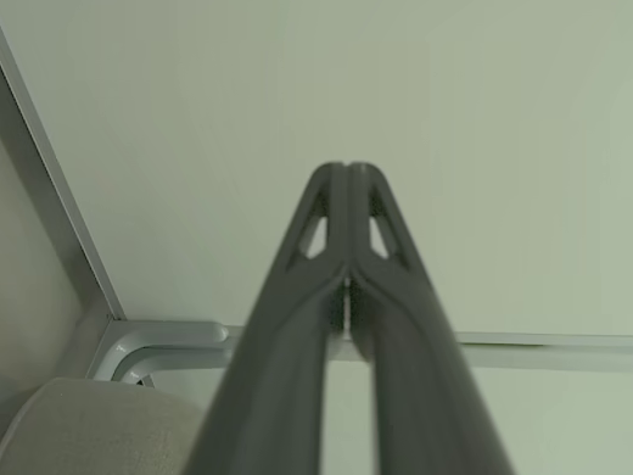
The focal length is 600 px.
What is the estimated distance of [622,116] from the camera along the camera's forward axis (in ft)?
1.967

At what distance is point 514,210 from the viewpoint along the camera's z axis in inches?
28.03

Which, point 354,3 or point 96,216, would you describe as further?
point 96,216

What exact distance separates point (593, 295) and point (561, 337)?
3.72 inches

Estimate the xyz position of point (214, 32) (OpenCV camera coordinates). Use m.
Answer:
(-0.105, -0.213, 0.595)

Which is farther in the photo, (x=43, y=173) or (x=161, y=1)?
(x=43, y=173)

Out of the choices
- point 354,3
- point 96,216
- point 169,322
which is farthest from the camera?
point 169,322

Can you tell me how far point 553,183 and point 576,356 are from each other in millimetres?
312

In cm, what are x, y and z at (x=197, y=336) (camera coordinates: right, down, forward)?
(-18.0, 14.9, 94.4)

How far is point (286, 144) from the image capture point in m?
0.682

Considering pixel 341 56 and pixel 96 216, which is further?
pixel 96 216

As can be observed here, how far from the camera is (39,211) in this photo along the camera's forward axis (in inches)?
33.17

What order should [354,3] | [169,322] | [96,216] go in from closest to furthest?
[354,3] → [96,216] → [169,322]

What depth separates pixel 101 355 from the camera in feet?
3.145

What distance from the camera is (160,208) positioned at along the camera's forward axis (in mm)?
773

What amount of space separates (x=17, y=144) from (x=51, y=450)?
1.270 feet

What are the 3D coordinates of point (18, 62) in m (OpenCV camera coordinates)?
(-0.334, -0.195, 0.646)

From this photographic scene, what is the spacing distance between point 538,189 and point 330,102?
26.4 cm

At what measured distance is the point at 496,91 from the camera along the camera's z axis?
60.5cm

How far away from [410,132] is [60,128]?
41.6 cm

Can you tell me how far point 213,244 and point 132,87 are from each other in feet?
0.801

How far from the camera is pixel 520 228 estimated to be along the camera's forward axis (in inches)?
28.73

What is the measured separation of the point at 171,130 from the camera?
0.687m
